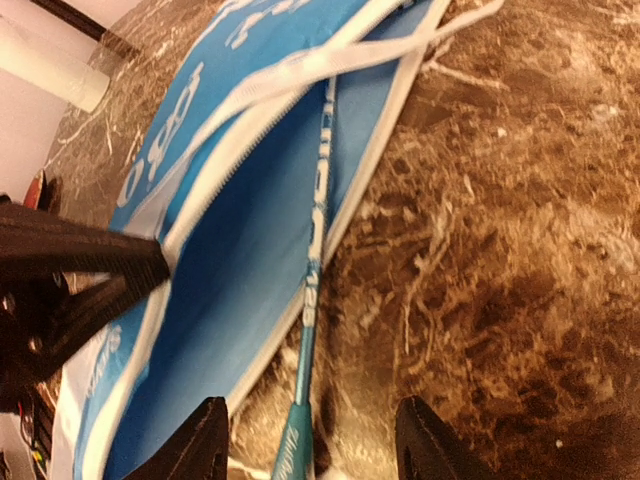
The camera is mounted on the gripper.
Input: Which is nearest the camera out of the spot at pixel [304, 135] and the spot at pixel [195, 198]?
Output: the spot at pixel [195, 198]
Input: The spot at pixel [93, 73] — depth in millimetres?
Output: 399 mm
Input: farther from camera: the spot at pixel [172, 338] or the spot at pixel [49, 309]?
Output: the spot at pixel [172, 338]
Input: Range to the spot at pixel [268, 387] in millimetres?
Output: 165 mm
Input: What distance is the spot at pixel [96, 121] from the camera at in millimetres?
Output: 405 mm
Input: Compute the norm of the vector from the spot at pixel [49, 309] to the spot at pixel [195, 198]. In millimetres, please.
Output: 84 mm
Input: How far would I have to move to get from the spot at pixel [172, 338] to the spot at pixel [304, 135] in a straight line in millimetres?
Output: 150 mm
